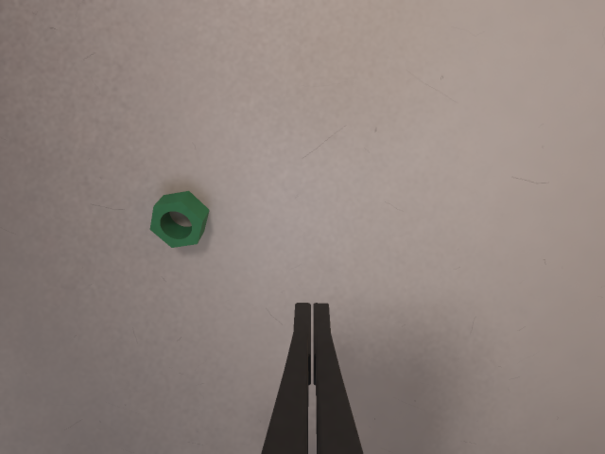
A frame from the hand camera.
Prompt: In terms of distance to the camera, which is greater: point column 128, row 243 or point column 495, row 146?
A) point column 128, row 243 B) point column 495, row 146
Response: A

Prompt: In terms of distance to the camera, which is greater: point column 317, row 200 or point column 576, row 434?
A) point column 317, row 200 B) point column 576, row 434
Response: B

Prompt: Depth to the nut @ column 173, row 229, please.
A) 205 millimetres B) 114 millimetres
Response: A

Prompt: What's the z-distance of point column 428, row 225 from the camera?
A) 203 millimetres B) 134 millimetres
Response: A

